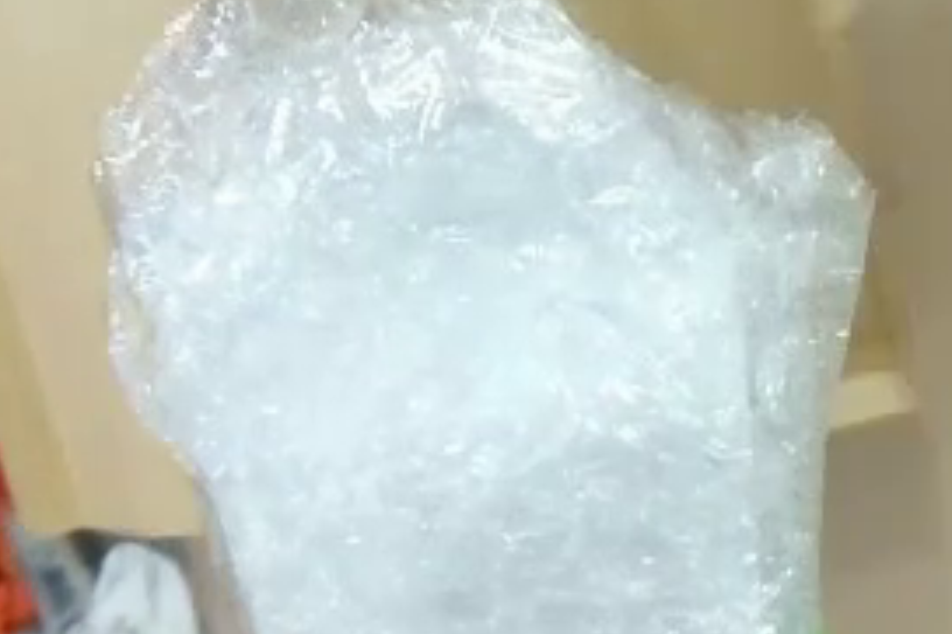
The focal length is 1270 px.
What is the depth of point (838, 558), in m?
0.46
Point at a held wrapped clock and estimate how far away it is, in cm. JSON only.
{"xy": [491, 520], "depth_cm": 10.7}
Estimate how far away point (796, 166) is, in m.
0.12
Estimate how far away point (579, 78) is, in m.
0.10
